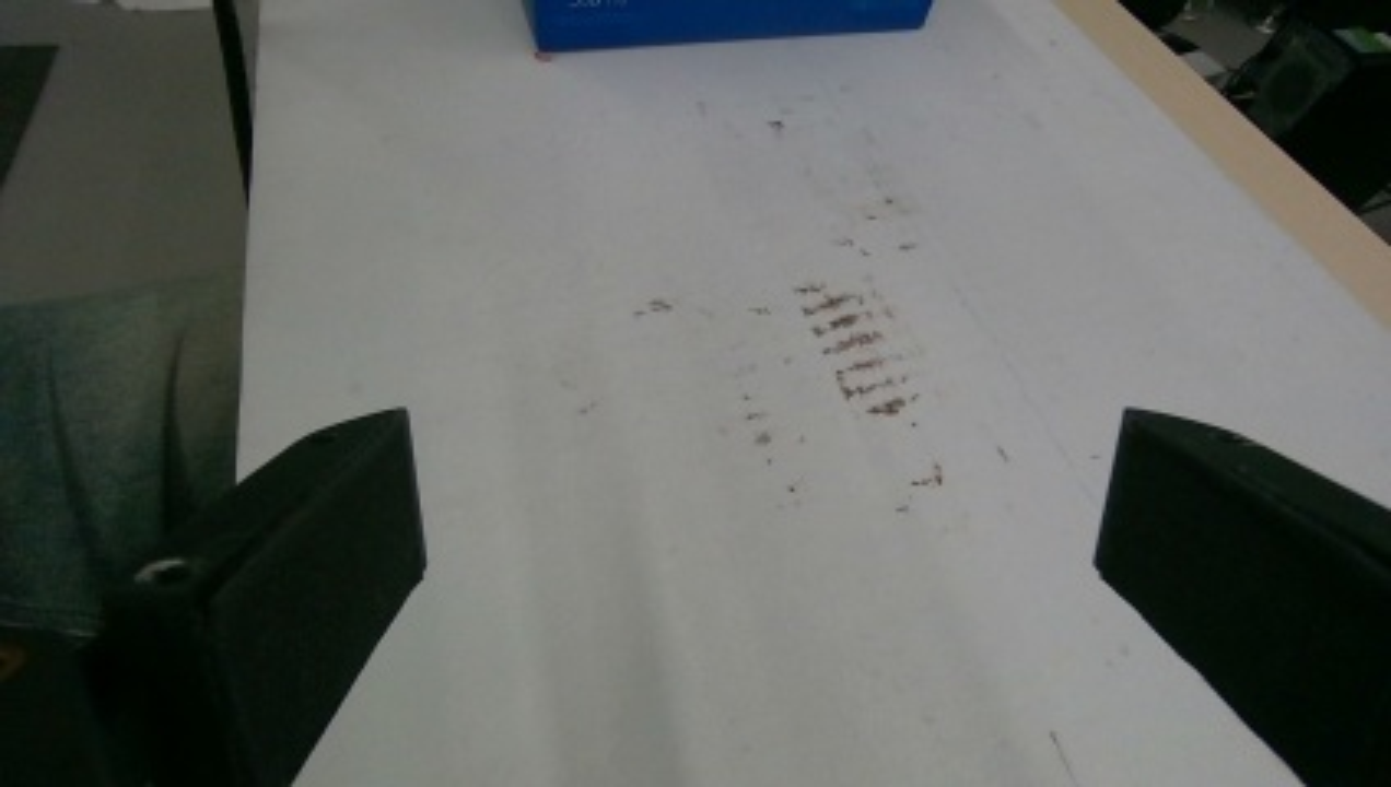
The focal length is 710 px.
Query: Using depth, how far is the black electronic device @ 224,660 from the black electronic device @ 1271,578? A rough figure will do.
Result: 115 millimeters
